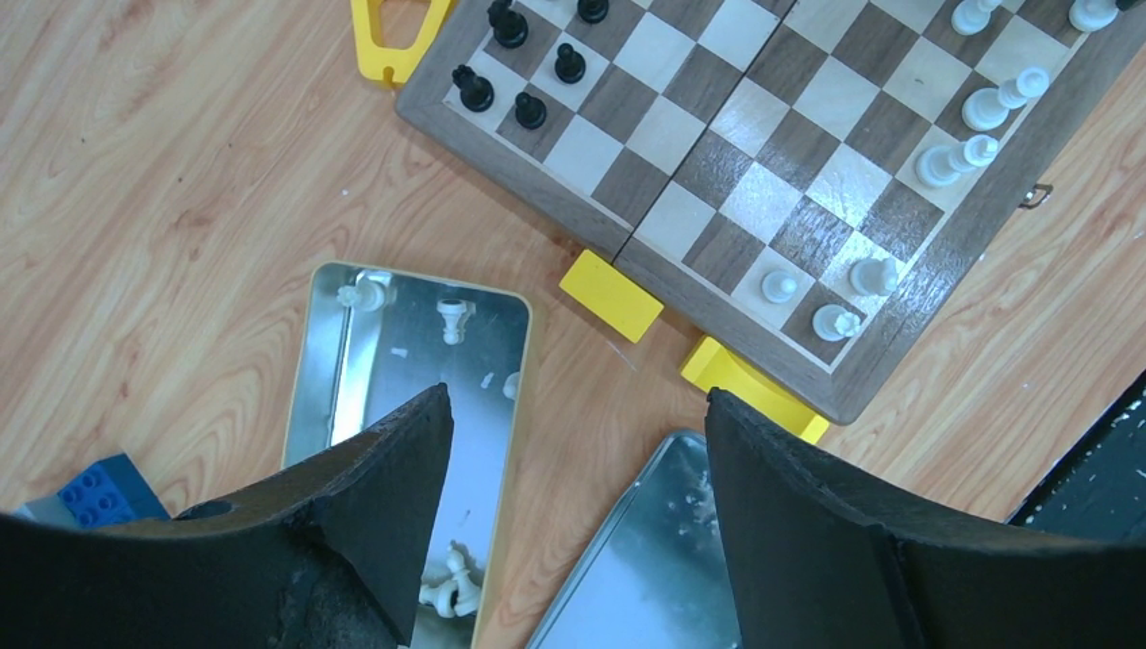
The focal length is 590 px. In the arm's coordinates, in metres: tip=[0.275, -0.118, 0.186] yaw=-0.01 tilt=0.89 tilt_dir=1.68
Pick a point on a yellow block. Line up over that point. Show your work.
Yellow block: pixel (595, 283)
Going straight down, the gripper lands at: (625, 359)
Gap right in the image ≈ -0.014 m
Gap up in the image ≈ 0.040 m
Image right, in the arm's axes = (cos(yaw), sin(yaw)) = (cos(-0.01), sin(-0.01)) = (1.000, -0.010)
Image up, in the arm's axes = (-sin(yaw), cos(yaw)) = (0.010, 1.000)
Move = gap right * image right + gap up * image up = -0.014 * (1.000, -0.010) + 0.040 * (0.010, 1.000) = (-0.014, 0.040) m
Target = tip + move = (0.275, -0.118) + (-0.014, 0.040) = (0.261, -0.078) m
Distance to move = sqrt((-0.014)^2 + 0.040^2) = 0.042 m
Lined up before moving (within 0.02 m)? 0.042 >= 0.02, so no
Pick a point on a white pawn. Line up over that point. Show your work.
White pawn: pixel (992, 102)
Going straight down, the gripper lands at: (625, 359)
Gap right in the image ≈ 0.169 m
Gap up in the image ≈ 0.123 m
Image right, in the arm's axes = (cos(yaw), sin(yaw)) = (cos(-0.01), sin(-0.01)) = (1.000, -0.010)
Image up, in the arm's axes = (-sin(yaw), cos(yaw)) = (0.010, 1.000)
Move = gap right * image right + gap up * image up = 0.169 * (1.000, -0.010) + 0.123 * (0.010, 1.000) = (0.170, 0.121) m
Target = tip + move = (0.275, -0.118) + (0.170, 0.121) = (0.445, 0.003) m
Distance to move = sqrt(0.170^2 + 0.121^2) = 0.209 m
Lined up before moving (within 0.02 m)? 0.209 >= 0.02, so no
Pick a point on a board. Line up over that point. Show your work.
Board: pixel (750, 118)
Going straight down, the gripper lands at: (625, 359)
Gap right in the image ≈ 0.062 m
Gap up in the image ≈ 0.122 m
Image right, in the arm's axes = (cos(yaw), sin(yaw)) = (cos(-0.01), sin(-0.01)) = (1.000, -0.010)
Image up, in the arm's axes = (-sin(yaw), cos(yaw)) = (0.010, 1.000)
Move = gap right * image right + gap up * image up = 0.062 * (1.000, -0.010) + 0.122 * (0.010, 1.000) = (0.063, 0.121) m
Target = tip + move = (0.275, -0.118) + (0.063, 0.121) = (0.338, 0.003) m
Distance to move = sqrt(0.063^2 + 0.121^2) = 0.136 m
Lined up before moving (within 0.02 m)? 0.136 >= 0.02, so no
